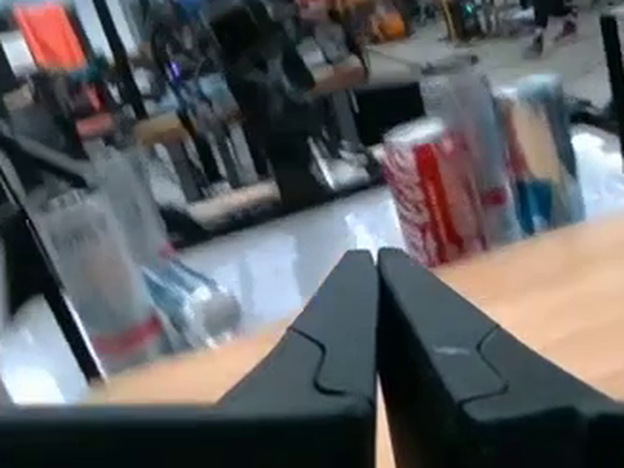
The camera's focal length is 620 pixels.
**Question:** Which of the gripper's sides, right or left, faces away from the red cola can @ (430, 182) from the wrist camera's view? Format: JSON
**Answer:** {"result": "left"}

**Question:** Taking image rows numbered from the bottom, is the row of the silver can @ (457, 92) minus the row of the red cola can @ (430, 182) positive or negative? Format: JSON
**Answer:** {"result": "positive"}

